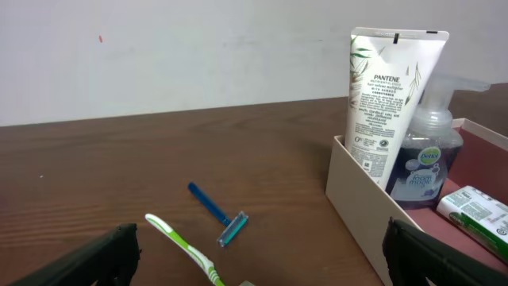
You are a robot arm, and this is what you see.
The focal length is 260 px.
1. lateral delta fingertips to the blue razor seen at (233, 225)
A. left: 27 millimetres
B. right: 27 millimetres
A
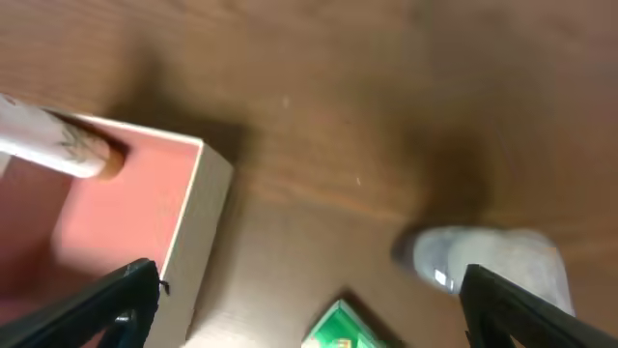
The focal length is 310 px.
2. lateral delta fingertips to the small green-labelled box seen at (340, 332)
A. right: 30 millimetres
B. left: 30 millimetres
A
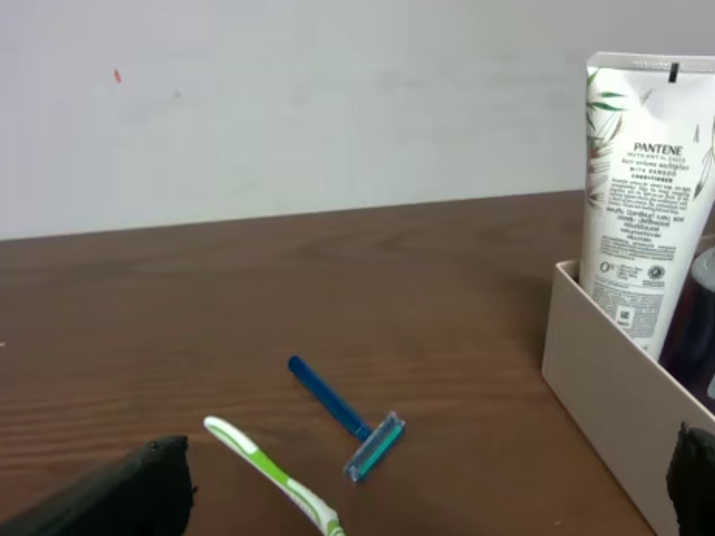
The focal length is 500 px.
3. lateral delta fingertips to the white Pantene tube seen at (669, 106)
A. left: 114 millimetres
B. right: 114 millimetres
B
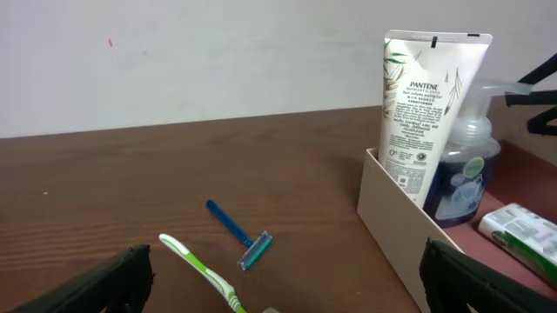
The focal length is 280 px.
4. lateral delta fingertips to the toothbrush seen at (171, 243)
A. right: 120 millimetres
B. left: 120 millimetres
B
